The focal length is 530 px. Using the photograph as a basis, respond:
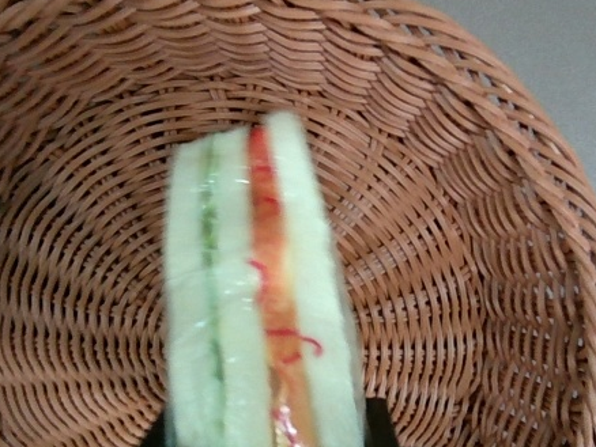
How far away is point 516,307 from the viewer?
0.203 m

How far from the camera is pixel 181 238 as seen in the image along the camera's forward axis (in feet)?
0.537

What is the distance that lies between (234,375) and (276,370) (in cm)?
1.1

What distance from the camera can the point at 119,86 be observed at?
20.5 centimetres

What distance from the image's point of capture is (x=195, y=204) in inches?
6.63

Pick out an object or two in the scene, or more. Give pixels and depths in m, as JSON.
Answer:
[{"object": "sandwich", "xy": [261, 343], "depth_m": 0.147}]

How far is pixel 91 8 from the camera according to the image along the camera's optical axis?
0.557ft

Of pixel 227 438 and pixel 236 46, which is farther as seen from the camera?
pixel 236 46

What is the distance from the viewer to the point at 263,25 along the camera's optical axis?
0.578 feet

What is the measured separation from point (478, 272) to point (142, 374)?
5.86 inches

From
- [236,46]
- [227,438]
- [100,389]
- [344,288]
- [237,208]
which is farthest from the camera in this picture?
[100,389]

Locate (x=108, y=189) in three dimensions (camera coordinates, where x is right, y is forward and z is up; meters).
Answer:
(-0.075, 0.217, 0.014)

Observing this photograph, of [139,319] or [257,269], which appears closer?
[257,269]

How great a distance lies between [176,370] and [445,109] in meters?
0.118

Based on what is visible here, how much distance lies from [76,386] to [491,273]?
7.14 inches

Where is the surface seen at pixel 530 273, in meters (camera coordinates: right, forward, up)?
(0.087, 0.191, -0.019)

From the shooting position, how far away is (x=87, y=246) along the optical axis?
22.1 centimetres

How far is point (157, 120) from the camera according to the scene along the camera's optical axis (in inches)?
8.32
